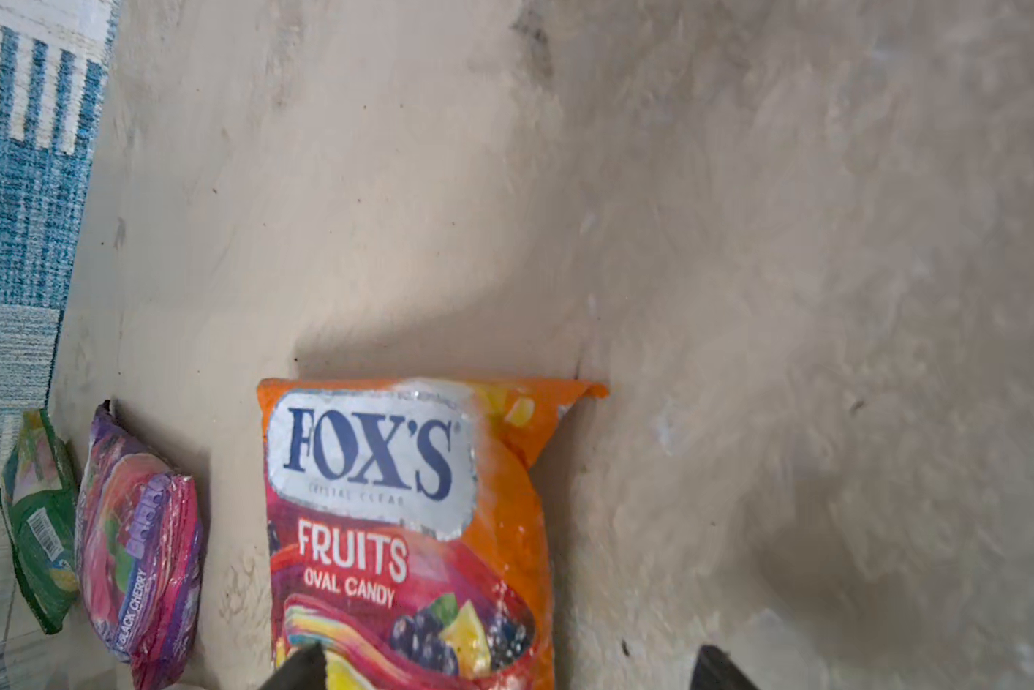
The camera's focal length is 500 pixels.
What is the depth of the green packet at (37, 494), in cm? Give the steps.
Actual size: about 15.2 cm
Edges: (21, 426), (66, 613)
Apparent size = sqrt((66 - 21)^2 + (613 - 426)^2) = 192 px
Distance from the camera = focal length * actual size / apparent size = 500 * 15.2 / 192 = 39.6 cm
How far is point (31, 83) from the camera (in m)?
0.328
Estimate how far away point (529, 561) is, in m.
0.113
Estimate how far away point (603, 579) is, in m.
0.129
